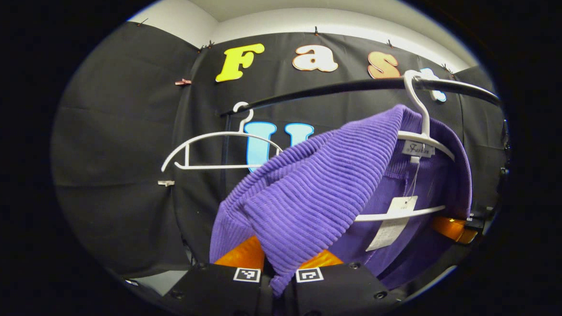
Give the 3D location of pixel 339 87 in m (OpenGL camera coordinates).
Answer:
(0.081, 0.112, -0.182)

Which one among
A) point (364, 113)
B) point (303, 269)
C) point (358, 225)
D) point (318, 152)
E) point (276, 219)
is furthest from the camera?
point (364, 113)

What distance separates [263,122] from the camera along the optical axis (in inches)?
28.25

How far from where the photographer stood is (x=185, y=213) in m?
0.79

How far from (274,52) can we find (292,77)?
25.1 cm

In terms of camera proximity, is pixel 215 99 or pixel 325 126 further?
pixel 215 99

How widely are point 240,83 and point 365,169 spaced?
84.3 centimetres

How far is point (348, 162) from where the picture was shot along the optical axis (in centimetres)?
9.5

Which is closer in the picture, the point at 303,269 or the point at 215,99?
the point at 303,269

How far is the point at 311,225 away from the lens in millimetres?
78

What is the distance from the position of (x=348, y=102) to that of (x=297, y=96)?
50.7 centimetres

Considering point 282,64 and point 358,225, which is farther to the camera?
point 282,64

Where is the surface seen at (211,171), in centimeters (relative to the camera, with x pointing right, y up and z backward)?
(-39.3, -8.4, -79.8)

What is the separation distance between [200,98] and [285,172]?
0.94m

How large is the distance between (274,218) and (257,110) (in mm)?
719

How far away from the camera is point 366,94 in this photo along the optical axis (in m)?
0.60

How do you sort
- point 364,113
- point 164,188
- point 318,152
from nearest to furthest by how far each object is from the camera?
point 318,152 → point 364,113 → point 164,188

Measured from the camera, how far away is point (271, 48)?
0.69m

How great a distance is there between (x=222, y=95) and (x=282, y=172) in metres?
0.82

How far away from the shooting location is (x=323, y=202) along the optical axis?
3.38 inches

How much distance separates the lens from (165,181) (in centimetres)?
72.3

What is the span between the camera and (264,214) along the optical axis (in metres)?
0.09

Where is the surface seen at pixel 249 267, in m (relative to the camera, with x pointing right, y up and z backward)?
(-0.019, -0.074, -0.068)
